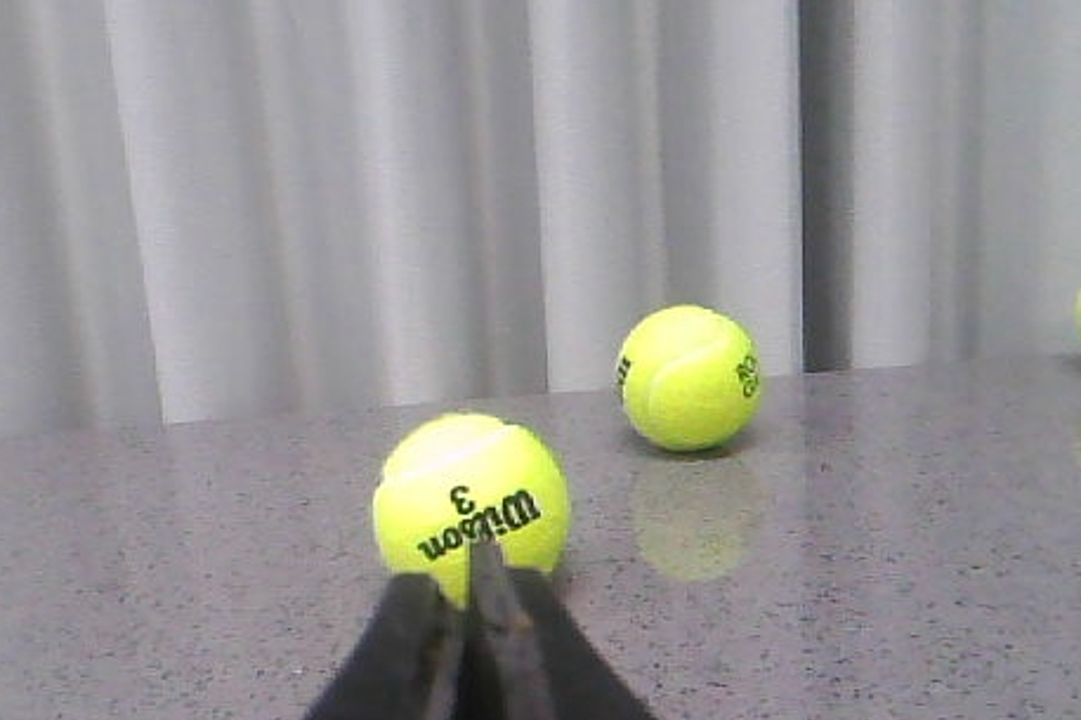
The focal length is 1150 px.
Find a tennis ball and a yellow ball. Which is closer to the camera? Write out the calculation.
Tennis ball: pixel (685, 364), depth ≈ 51.5 cm
Yellow ball: pixel (466, 480), depth ≈ 37.4 cm
Compare the depths: 37.4 < 51.5
Answer: yellow ball
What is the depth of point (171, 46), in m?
0.63
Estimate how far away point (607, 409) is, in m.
0.62
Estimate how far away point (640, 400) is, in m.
0.53
